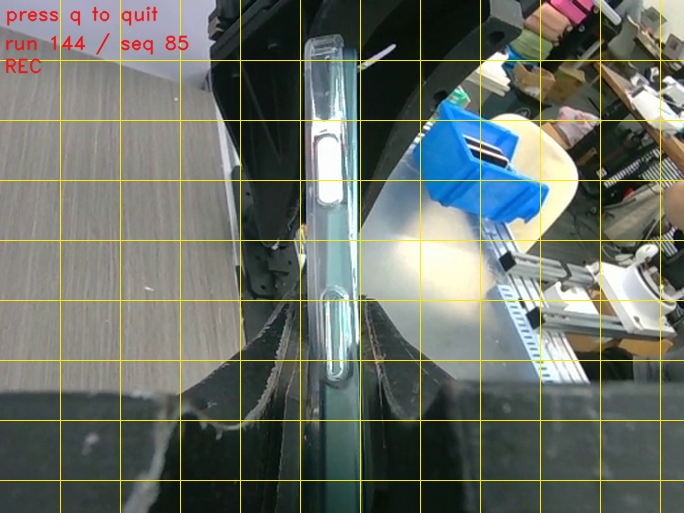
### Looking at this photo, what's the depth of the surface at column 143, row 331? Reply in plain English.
Close to 47.5 cm.

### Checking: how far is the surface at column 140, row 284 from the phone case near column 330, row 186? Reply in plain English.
It's about 43.2 cm.

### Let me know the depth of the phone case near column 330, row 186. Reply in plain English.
The phone case near column 330, row 186 sits about 12.1 cm away.

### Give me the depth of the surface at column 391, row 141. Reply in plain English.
Depth: 21.0 cm.

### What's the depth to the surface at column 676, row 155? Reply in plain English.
About 243.6 cm from the camera.

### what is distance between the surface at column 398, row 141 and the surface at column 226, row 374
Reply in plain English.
14.8 cm or so.

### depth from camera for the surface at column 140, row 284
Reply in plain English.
Maybe 50.4 cm.

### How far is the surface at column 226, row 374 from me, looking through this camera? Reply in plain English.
I'd say 8.7 cm.

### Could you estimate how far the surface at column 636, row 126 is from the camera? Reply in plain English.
Somewhere near 361.6 cm.

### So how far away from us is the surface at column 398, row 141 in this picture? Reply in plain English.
About 21.2 cm from the camera.

